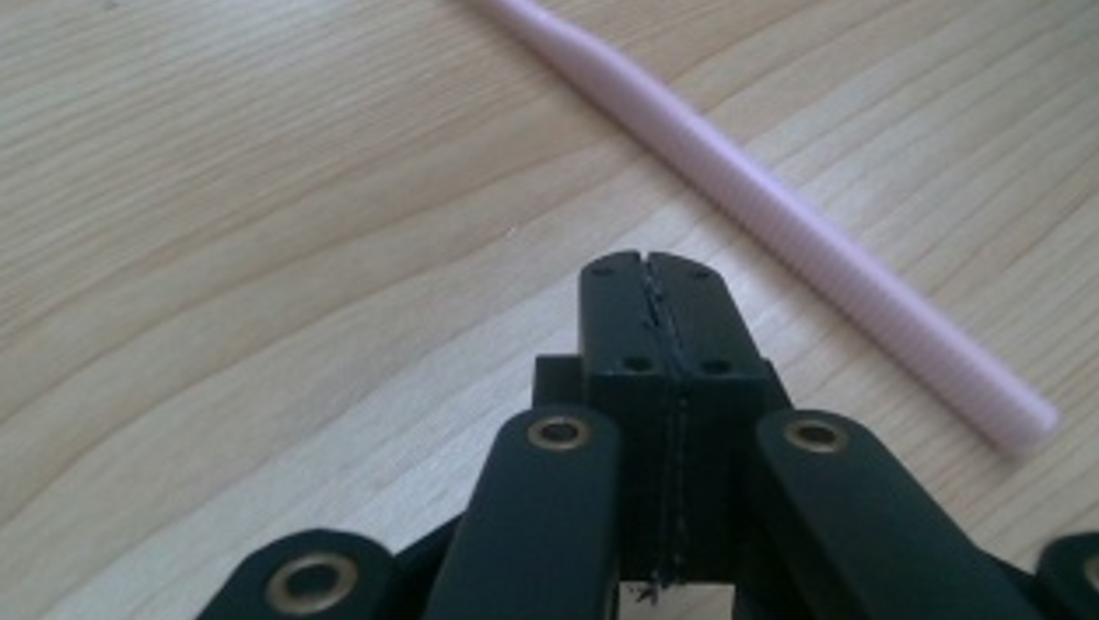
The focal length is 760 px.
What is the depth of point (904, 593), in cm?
5.6
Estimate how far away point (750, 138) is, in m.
0.163
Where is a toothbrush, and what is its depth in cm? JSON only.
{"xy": [729, 173], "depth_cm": 15.3}
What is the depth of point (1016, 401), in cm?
13.9
